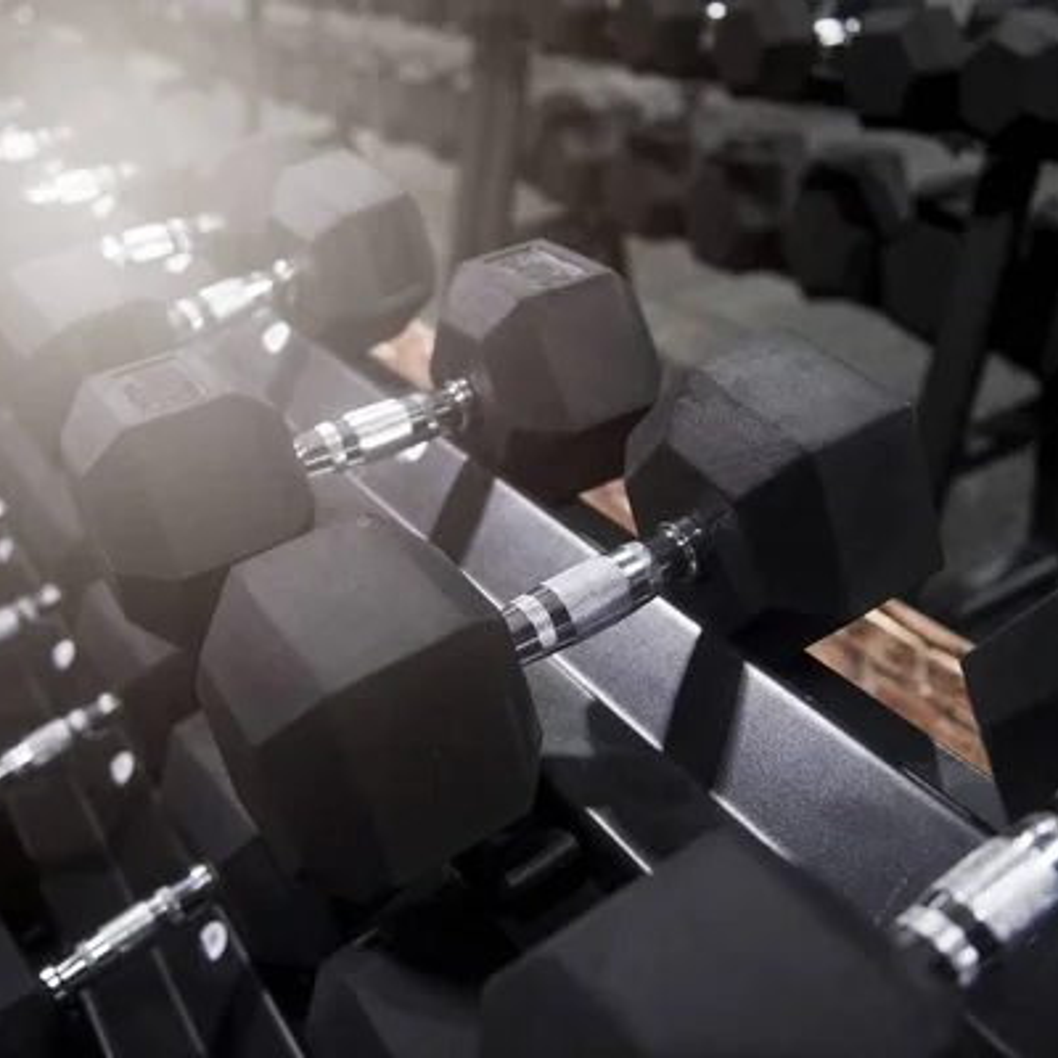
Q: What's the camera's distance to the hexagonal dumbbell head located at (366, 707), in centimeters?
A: 63.3 centimeters
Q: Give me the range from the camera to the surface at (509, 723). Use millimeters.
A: 670 millimeters
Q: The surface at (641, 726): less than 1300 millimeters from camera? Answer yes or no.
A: yes
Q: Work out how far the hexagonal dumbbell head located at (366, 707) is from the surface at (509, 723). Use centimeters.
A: 7.4 centimeters
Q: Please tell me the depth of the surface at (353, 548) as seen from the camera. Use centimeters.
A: 70.6 centimeters
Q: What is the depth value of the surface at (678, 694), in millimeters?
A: 778 millimeters
